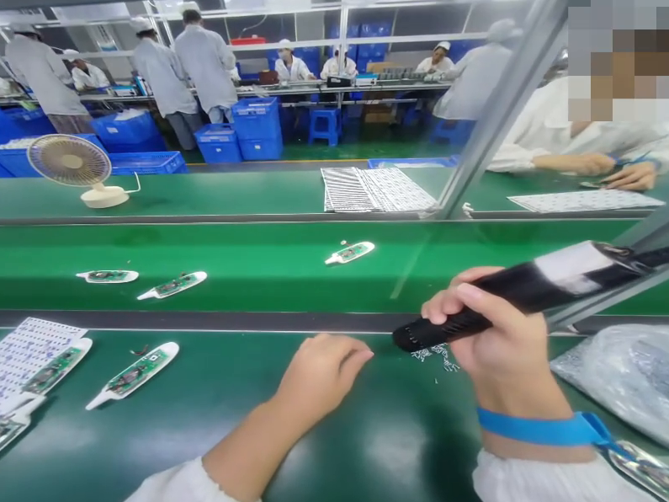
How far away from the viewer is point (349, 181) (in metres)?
0.80

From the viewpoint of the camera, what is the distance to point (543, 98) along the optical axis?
0.84 m

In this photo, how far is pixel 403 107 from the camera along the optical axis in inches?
169.10

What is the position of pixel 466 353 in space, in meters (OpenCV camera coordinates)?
(0.113, 0.118, 0.242)

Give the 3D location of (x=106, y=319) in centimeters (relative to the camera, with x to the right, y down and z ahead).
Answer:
(-37.4, 14.8, 38.0)

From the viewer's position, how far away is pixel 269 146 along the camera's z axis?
2948 mm

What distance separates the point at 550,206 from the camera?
717 mm

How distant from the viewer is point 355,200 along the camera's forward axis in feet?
2.26

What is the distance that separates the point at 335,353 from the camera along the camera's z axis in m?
0.29

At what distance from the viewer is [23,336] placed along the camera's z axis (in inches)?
13.40

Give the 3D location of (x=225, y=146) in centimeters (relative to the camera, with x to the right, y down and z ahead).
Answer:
(-127.3, -161.7, 289.1)

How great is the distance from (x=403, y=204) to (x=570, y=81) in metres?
0.67

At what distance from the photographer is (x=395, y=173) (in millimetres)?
874

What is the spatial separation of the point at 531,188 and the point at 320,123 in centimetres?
317.9

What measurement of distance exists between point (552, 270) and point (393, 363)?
38.8cm

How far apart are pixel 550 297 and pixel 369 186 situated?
64.1 centimetres
